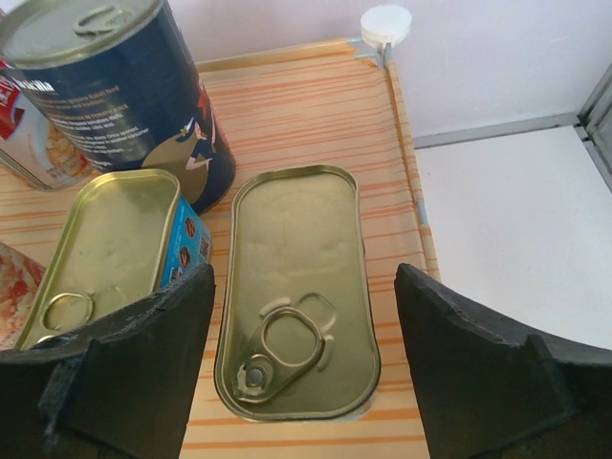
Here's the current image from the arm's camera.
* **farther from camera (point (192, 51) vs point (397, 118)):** point (192, 51)
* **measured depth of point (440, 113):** 58 cm
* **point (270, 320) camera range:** 14 cm
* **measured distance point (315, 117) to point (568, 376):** 23 cm
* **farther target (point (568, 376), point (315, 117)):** point (315, 117)
